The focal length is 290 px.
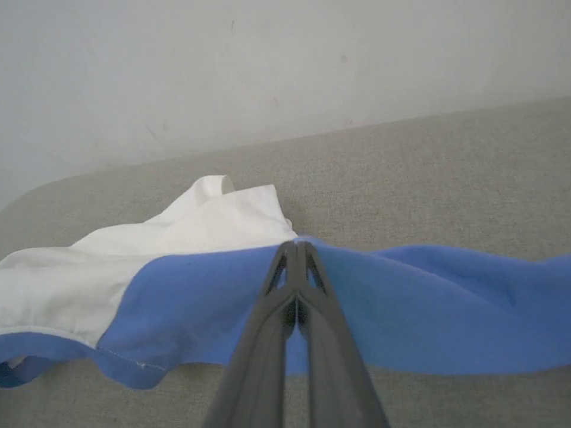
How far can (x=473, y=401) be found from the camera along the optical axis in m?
0.16

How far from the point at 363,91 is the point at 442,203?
11.87 inches

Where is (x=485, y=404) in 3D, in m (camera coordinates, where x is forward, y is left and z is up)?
(0.156, -0.111, -0.106)

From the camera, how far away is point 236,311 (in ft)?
0.42

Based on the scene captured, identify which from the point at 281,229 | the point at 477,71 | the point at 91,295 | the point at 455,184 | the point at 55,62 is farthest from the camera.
the point at 55,62

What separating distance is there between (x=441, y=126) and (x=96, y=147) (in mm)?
669

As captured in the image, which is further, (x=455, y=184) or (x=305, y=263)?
(x=455, y=184)

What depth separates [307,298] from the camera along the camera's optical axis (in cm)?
7.4

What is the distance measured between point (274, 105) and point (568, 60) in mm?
458

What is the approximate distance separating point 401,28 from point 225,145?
36.5 centimetres

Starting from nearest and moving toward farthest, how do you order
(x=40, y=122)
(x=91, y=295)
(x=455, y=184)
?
(x=91, y=295) → (x=455, y=184) → (x=40, y=122)

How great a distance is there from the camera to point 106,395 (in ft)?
0.71

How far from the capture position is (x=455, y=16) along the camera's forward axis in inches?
15.13

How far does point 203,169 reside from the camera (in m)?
0.41

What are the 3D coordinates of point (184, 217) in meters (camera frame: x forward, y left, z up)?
(0.262, 0.089, -0.004)

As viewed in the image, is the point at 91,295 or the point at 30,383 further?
the point at 30,383

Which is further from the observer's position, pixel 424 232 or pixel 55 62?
pixel 55 62

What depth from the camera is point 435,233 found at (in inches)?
9.10

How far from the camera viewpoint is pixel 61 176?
2.397ft

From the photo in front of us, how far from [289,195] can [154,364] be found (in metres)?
0.20

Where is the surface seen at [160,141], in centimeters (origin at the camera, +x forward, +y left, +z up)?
(61.3, 25.6, 14.9)

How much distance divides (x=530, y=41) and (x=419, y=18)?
0.550 feet

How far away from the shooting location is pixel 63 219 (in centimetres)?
41.0
